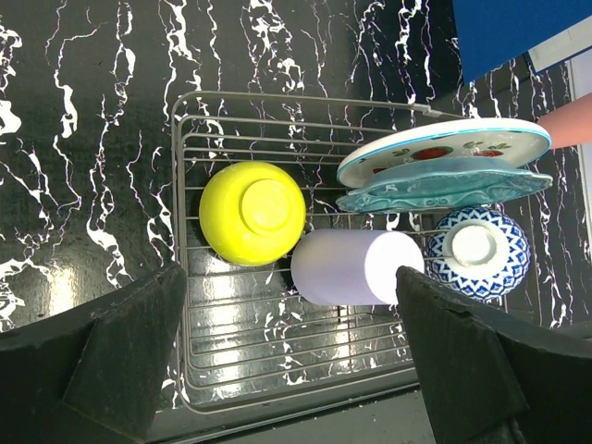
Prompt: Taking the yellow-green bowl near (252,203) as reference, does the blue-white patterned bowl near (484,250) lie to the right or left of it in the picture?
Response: Right.

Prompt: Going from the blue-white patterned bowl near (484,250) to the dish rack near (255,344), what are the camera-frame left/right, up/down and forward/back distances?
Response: 25.2 cm left, 10.4 cm down, 0.0 cm forward.

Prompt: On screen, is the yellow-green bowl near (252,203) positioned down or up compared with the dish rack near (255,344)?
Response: Up.

